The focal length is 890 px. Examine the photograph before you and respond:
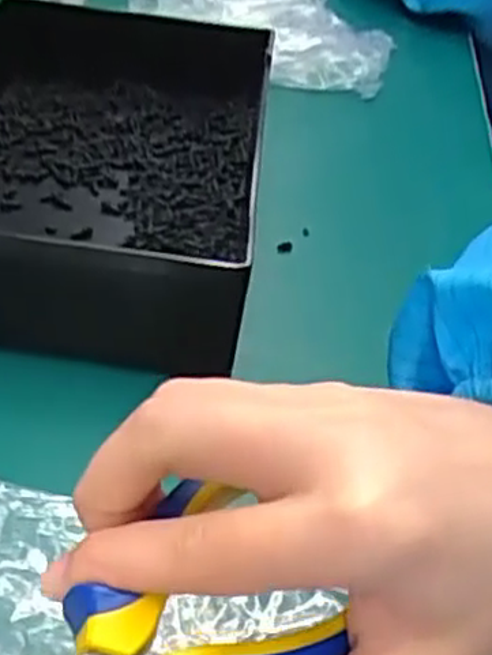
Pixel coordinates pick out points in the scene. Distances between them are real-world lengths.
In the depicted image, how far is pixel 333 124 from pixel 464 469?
0.428m

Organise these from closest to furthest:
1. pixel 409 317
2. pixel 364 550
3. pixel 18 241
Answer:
pixel 364 550
pixel 409 317
pixel 18 241

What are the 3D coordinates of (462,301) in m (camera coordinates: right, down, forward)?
(0.055, -0.006, 0.239)

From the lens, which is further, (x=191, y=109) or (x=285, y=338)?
(x=191, y=109)

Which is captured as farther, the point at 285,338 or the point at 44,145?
the point at 44,145

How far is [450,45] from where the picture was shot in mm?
704

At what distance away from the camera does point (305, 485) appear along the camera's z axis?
7.57 inches

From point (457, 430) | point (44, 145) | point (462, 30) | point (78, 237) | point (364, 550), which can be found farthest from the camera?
point (462, 30)

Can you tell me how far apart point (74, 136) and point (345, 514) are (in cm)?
37.8

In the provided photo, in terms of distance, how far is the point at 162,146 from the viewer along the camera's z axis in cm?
51.6

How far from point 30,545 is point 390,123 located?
436 millimetres

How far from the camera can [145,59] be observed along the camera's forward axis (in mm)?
553

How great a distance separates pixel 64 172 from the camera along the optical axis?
1.577 ft

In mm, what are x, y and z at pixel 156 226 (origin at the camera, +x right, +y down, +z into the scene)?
(-43, -47, 434)

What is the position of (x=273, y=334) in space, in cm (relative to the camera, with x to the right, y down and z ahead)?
(1.3, 0.4, 44.0)

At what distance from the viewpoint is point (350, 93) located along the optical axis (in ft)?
2.059

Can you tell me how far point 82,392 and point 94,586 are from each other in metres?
0.170

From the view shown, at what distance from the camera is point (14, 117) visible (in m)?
0.519

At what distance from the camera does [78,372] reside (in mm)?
364

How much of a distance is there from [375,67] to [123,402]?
1.164ft

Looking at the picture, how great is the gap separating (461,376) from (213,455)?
0.080m

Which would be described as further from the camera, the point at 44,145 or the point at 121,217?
the point at 44,145

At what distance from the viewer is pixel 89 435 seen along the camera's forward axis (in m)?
0.353
